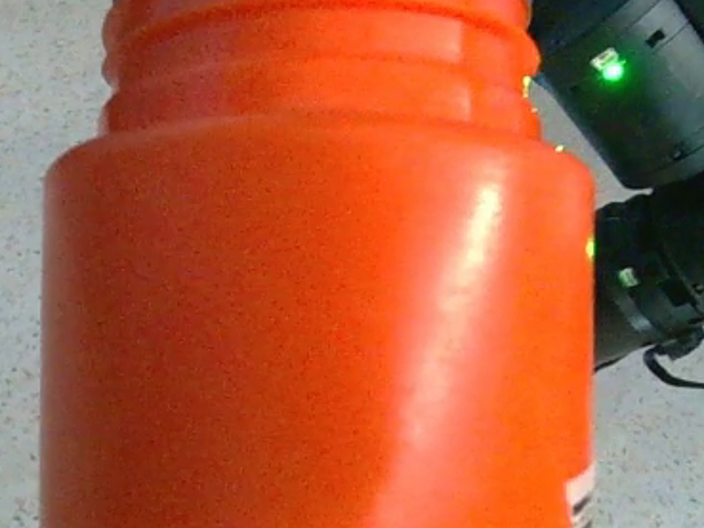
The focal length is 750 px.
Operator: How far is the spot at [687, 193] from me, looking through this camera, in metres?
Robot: 0.269
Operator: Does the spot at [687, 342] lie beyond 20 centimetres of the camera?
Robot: yes
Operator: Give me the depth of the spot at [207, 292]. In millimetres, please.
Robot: 49
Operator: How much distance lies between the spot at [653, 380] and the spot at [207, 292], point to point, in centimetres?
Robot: 47.0
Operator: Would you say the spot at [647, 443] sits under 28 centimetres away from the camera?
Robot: no
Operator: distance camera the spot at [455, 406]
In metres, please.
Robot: 0.051
